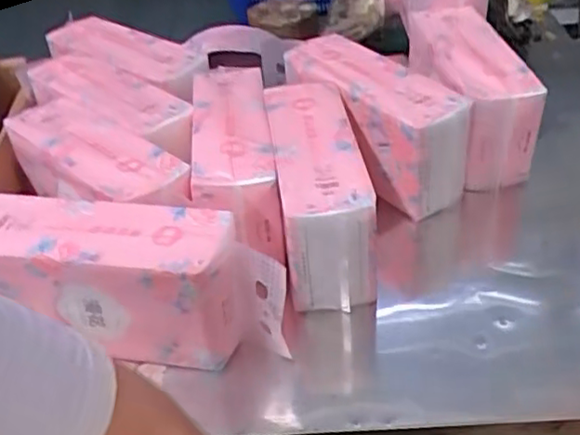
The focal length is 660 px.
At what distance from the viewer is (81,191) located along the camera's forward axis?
2.130ft

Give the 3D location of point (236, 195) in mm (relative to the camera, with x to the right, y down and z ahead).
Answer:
(-53, -22, 657)

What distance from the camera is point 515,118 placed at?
76.5cm

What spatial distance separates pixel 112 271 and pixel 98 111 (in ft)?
0.85

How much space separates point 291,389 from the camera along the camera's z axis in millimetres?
650

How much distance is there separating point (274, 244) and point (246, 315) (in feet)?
0.31

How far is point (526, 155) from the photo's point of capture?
0.79m

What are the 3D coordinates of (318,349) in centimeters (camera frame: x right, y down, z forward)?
(2.9, 13.5, 67.2)

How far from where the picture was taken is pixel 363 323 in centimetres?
70.6

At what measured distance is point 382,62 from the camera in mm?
787

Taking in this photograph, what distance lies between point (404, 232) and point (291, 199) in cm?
22.6

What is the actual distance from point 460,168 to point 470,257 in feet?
0.39

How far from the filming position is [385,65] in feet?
2.57

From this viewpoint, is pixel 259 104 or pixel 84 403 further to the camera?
pixel 259 104

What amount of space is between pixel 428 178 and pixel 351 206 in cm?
18.9

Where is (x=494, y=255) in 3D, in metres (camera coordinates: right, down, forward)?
(0.254, 0.047, 0.820)

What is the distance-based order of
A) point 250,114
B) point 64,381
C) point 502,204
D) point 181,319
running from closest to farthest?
point 64,381 → point 181,319 → point 250,114 → point 502,204

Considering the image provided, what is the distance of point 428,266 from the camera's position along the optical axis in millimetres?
839

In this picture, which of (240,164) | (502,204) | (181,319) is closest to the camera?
(181,319)

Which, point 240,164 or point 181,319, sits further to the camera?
point 240,164

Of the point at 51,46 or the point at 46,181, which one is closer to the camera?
the point at 46,181

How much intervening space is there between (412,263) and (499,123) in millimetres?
203

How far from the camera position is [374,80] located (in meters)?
0.78
